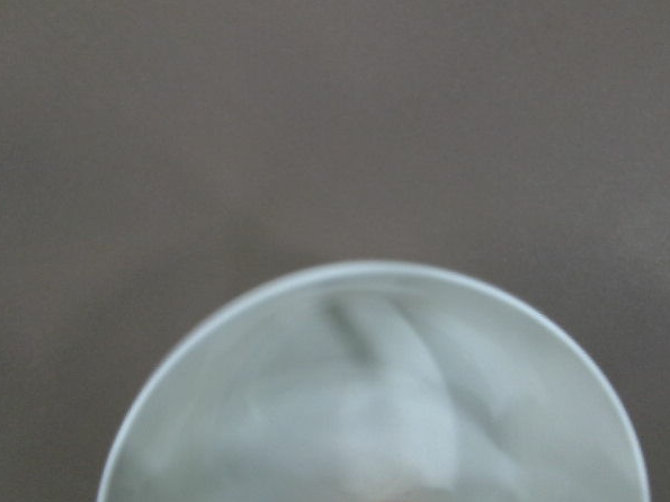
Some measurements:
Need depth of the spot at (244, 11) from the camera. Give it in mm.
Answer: Around 147 mm.
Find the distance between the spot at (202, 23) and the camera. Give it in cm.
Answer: 14.7 cm from the camera.
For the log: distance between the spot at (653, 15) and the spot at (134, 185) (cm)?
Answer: Roughly 15.7 cm in a straight line.
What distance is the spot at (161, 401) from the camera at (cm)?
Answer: Close to 14.5 cm.
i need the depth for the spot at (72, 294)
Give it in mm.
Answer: The depth is 151 mm.
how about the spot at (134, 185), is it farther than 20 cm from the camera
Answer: nope
